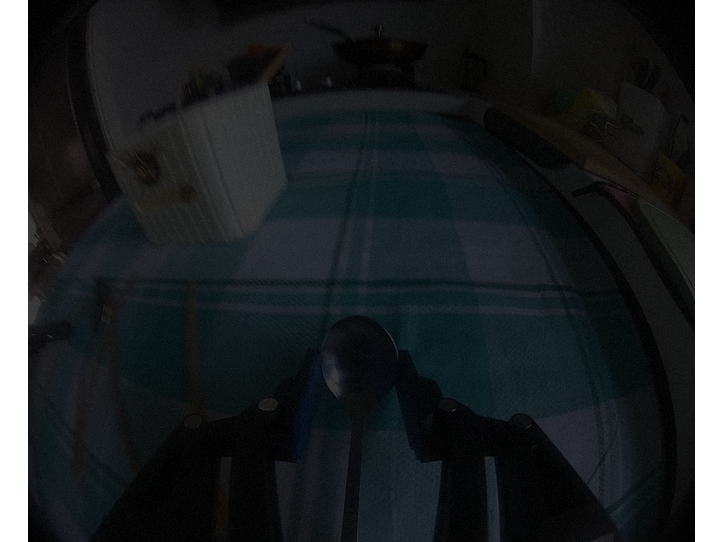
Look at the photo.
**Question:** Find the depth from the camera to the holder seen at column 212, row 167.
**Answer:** 155 mm.

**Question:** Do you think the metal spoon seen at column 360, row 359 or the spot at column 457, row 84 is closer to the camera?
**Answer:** The metal spoon seen at column 360, row 359.

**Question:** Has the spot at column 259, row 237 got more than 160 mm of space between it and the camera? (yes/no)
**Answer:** Yes.

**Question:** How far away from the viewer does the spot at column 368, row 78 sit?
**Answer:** 599 mm.

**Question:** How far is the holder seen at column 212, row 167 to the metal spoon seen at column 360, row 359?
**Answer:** 171 mm.

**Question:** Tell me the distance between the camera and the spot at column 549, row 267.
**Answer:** 171 mm.

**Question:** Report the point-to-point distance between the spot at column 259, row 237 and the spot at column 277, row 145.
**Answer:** 110 mm.

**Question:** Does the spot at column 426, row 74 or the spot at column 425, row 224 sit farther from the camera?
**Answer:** The spot at column 426, row 74.

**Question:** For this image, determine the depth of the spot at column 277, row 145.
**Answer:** 234 mm.

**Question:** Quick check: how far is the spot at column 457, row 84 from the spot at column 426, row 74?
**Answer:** 140 mm.

